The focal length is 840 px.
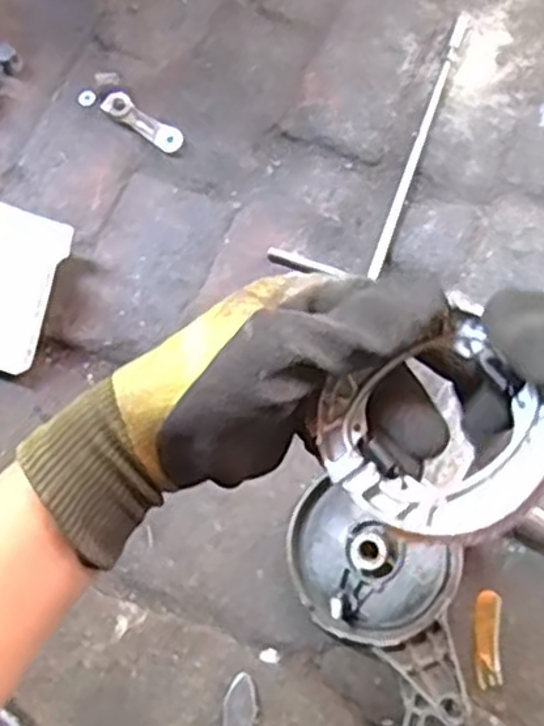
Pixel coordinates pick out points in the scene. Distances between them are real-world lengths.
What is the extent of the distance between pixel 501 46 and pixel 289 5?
0.684 feet

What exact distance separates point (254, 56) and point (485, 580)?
50.3cm

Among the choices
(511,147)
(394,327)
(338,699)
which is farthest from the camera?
(511,147)

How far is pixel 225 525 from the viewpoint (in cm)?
65.3

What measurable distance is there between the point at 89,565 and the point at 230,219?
0.422m

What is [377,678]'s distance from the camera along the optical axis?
612mm

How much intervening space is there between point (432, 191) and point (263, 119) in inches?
6.58

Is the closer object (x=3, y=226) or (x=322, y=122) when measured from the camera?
(x=3, y=226)

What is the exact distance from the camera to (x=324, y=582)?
621 mm

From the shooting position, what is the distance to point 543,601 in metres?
0.646

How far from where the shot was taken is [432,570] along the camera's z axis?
59.7cm

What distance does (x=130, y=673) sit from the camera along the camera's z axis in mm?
625

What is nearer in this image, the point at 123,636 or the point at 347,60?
the point at 123,636

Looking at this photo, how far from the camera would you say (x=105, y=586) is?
0.644 m

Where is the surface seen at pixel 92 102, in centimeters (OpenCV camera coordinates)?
(-16.4, -23.7, 75.1)

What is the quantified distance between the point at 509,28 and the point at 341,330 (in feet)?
1.924

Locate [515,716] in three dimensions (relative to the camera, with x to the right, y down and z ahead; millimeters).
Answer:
(173, 250, 612)

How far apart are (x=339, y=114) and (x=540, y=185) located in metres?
0.193

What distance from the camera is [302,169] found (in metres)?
0.741

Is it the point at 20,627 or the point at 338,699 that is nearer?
the point at 20,627

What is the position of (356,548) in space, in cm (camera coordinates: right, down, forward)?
(6.1, 13.3, 61.3)

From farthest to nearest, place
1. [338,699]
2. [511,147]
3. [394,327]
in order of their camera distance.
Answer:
1. [511,147]
2. [338,699]
3. [394,327]

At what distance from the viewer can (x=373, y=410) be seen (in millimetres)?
372
